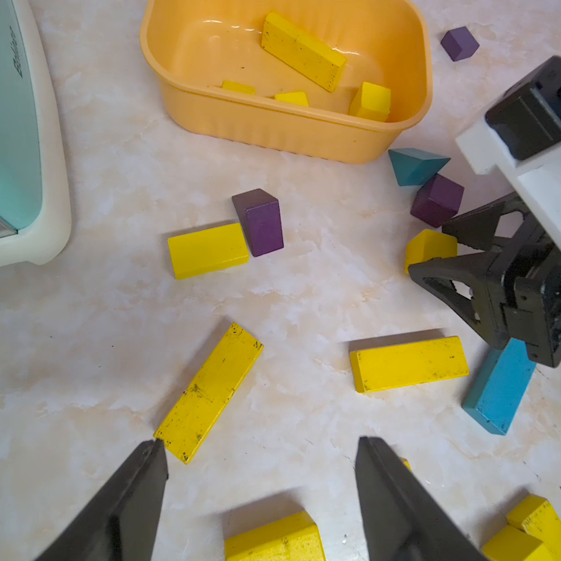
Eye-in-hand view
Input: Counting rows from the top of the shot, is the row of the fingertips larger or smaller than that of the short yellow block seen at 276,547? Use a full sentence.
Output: The row number is smaller for the fingertips.
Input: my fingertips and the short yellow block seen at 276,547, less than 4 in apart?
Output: No
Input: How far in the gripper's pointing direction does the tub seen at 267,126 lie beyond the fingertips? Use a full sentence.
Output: The forward distance from the fingertips along the approach axis to the tub seen at 267,126 is 9 in.
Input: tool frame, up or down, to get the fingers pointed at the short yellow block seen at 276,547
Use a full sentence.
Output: In the tool frame, the vertical direction toward the short yellow block seen at 276,547 is down.
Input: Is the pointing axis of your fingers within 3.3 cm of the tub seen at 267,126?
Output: No
